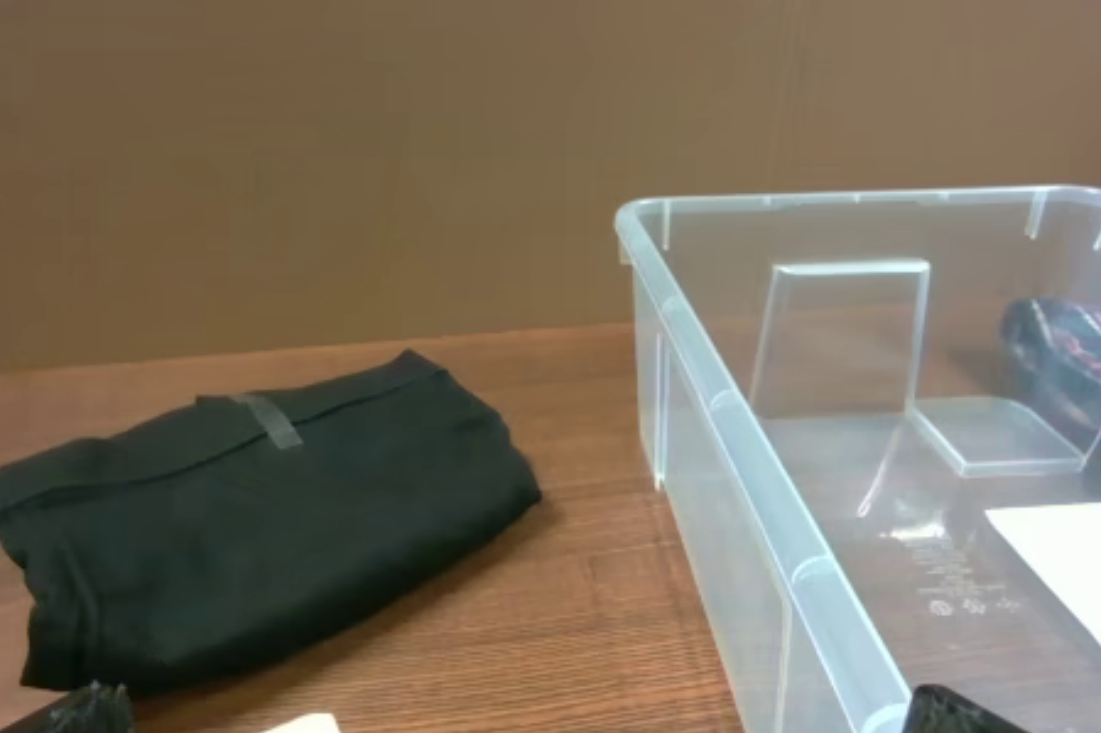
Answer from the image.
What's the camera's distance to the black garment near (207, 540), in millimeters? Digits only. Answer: 343
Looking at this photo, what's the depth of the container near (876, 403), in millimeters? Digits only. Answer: 495
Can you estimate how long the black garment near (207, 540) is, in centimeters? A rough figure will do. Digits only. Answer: 22
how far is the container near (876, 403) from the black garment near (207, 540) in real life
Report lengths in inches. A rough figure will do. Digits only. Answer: 15
